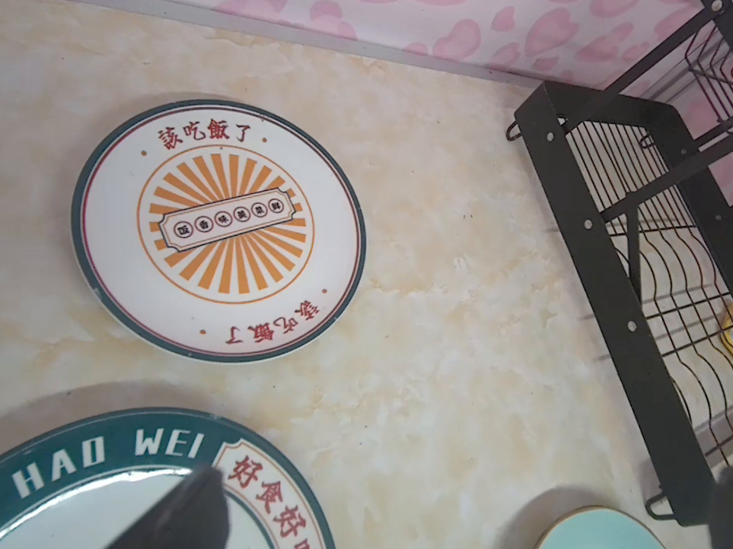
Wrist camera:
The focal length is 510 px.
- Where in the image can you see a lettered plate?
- [68, 538]
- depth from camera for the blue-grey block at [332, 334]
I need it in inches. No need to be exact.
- not in frame
